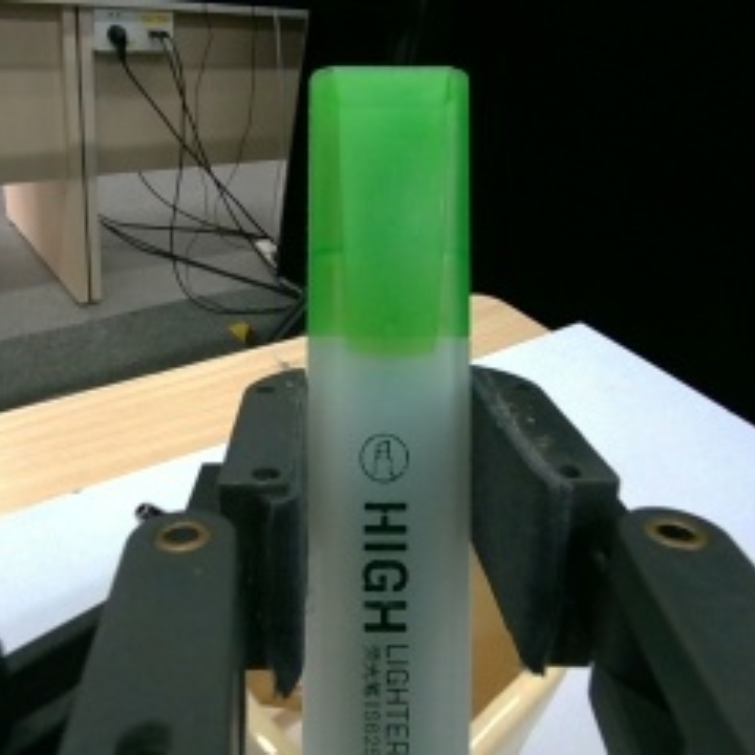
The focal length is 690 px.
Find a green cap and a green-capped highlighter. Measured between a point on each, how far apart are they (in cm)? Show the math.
Green cap: at (388, 133), depth ≈ 8.3 cm
Green-capped highlighter: at (388, 221), depth ≈ 8.5 cm
Gap across the image ≈ 1.1 cm
Depth gap = 8.5 - 8.3 = 0.2 cm
Total distance = √(gap across the image² + depth gap²) = √(1.1² + 0.2²) = 1.1 cm
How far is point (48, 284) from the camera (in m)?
1.76
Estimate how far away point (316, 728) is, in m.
0.09
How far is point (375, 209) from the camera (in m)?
0.09
